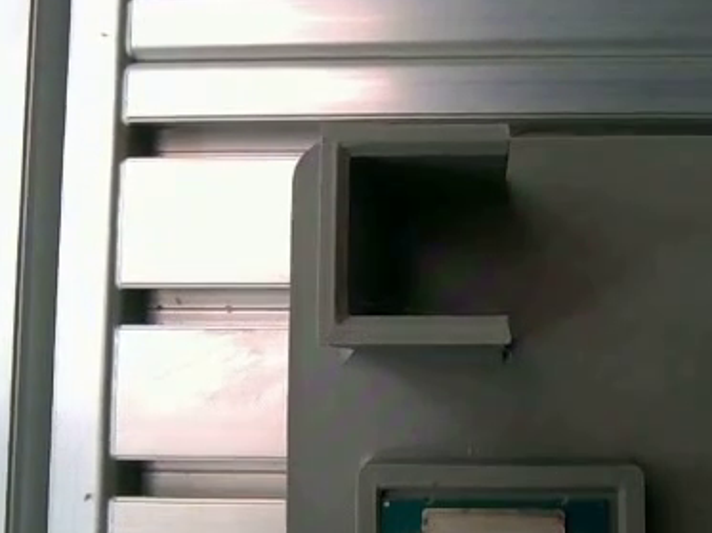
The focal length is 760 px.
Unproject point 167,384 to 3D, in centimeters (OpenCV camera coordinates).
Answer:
(-4.4, 2.8, 18.2)

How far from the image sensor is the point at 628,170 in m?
0.165

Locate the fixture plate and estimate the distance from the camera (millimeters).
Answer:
[701,402], 156 millimeters

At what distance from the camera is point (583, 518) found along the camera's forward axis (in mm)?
146

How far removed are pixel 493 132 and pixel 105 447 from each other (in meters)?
0.118

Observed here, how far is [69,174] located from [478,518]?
0.125m

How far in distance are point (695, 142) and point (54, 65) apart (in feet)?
0.505

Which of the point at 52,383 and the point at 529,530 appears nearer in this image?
the point at 529,530

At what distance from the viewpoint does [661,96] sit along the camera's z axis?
172 millimetres

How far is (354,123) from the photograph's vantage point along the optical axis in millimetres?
183

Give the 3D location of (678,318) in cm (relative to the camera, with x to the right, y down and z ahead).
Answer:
(7.1, 1.1, 15.9)

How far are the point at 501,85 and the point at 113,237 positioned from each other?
0.099 meters

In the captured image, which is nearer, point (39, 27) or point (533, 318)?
point (533, 318)

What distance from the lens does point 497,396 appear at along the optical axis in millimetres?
162

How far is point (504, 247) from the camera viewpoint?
167 millimetres

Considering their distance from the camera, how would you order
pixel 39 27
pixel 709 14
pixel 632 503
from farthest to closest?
pixel 39 27 → pixel 709 14 → pixel 632 503

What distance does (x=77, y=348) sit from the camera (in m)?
0.186

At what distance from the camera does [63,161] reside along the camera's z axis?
0.192m
